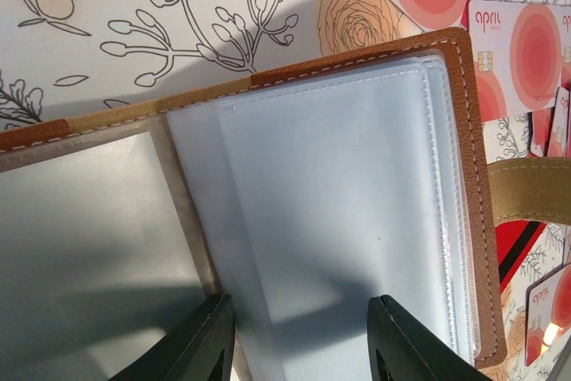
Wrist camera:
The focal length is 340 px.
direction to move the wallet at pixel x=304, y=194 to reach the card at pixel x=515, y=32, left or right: right
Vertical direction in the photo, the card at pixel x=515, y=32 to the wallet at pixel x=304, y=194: down.
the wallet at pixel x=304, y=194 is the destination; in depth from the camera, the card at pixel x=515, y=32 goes closer
